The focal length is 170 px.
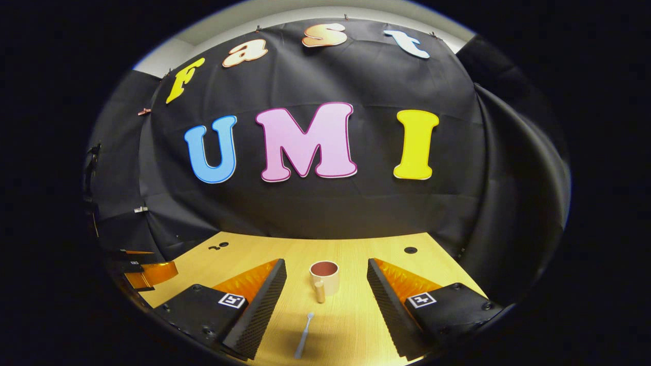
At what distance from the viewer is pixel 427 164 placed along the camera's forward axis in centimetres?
53.3

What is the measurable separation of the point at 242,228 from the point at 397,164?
78.5cm

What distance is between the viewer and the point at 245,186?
24.65 inches

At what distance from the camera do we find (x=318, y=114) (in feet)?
1.72

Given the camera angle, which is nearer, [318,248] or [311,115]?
[311,115]

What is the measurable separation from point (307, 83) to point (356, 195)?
50.2cm

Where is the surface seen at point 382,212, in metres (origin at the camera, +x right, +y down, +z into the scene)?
(0.225, 0.133, 0.613)

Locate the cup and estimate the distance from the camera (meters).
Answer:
(324, 277), 0.320 meters

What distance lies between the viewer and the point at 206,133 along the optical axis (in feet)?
1.79

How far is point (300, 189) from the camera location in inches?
24.01

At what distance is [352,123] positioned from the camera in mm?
527

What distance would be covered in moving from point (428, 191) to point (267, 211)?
671 mm

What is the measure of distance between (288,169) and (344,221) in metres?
0.32

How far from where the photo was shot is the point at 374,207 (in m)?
0.61

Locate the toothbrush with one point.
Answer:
(303,336)

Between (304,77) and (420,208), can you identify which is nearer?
(304,77)

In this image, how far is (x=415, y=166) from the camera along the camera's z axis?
54.3cm

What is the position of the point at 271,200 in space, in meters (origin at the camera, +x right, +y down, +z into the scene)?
(-0.218, 0.078, 0.638)
